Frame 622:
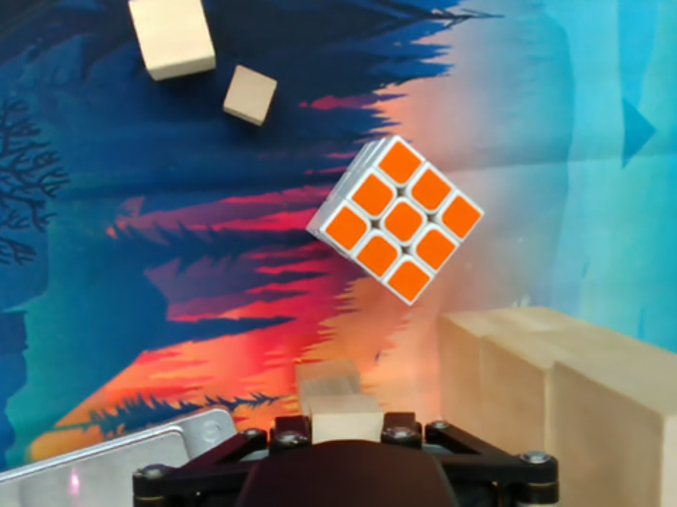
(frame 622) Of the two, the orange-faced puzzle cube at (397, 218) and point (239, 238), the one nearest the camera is the orange-faced puzzle cube at (397, 218).
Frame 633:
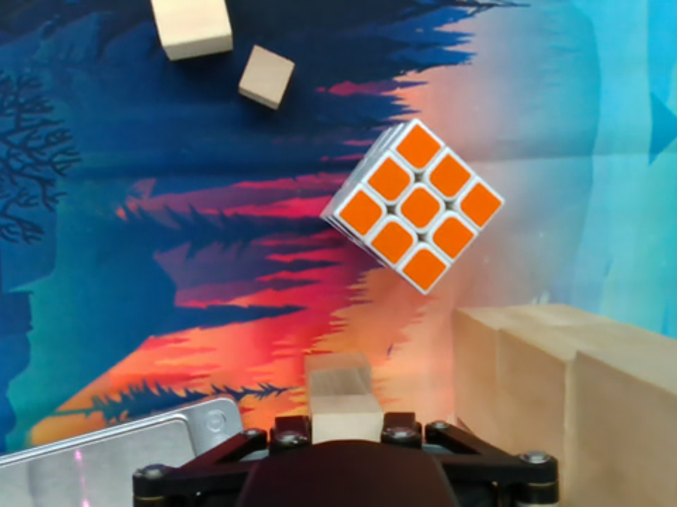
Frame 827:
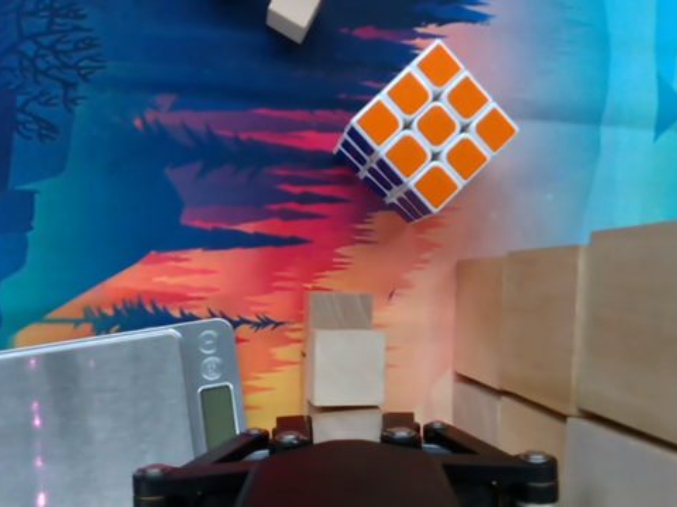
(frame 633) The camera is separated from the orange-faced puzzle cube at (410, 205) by 272mm.
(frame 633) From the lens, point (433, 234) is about 275mm away.
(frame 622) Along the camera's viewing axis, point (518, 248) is 352mm out.
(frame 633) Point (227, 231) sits 317mm from the camera.
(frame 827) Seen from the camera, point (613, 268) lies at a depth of 200mm.
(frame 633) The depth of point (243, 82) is 294mm.
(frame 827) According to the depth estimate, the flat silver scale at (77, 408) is 289mm from the camera.
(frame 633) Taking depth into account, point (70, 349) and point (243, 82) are 153mm apart.
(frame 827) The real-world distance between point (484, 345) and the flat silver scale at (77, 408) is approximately 187mm.
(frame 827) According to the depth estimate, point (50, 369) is 288mm from the camera.
